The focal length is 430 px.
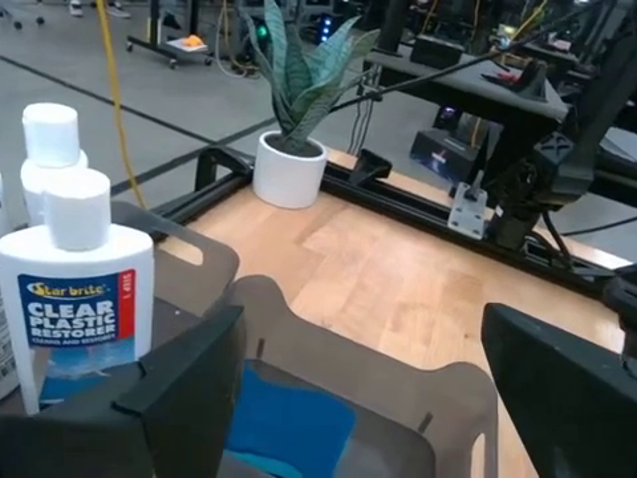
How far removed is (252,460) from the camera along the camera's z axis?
0.270m

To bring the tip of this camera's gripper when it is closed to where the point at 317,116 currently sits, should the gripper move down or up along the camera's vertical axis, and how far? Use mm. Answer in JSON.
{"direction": "up", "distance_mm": 174}

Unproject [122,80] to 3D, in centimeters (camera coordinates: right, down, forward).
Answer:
(-149.5, -121.1, 328.6)

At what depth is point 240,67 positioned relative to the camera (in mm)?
4255

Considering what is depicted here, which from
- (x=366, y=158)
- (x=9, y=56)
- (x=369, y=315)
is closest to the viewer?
(x=369, y=315)

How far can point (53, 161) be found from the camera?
0.238 meters

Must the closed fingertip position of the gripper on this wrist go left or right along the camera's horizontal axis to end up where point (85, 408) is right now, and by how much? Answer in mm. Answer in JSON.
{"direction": "left", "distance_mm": 43}

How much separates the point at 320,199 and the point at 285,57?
0.652ft

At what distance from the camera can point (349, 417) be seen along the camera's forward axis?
0.311m

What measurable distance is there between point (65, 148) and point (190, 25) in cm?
449.8

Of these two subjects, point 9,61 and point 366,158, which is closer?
point 366,158

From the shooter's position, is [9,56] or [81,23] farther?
[81,23]

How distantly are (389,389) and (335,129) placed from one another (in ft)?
10.463

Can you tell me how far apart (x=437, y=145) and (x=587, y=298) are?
2.705m

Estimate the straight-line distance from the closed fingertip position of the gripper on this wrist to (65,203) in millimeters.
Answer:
143

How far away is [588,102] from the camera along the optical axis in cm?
48.5

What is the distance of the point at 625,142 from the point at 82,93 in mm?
2992

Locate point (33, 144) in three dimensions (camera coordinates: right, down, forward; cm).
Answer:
(-15.5, -5.2, 23.3)

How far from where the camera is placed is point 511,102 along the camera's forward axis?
2.937 ft

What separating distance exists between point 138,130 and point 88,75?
97.2 centimetres

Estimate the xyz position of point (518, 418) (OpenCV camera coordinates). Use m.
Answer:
(0.042, 0.038, 0.090)

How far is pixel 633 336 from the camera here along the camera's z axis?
37.9 cm

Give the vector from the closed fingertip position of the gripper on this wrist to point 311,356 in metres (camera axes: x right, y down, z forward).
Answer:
(-0.017, 0.073, 0.230)

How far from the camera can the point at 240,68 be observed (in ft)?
13.937

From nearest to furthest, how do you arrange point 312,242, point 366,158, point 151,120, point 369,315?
point 369,315 < point 312,242 < point 366,158 < point 151,120

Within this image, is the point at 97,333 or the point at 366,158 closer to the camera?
the point at 97,333

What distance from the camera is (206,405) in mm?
79
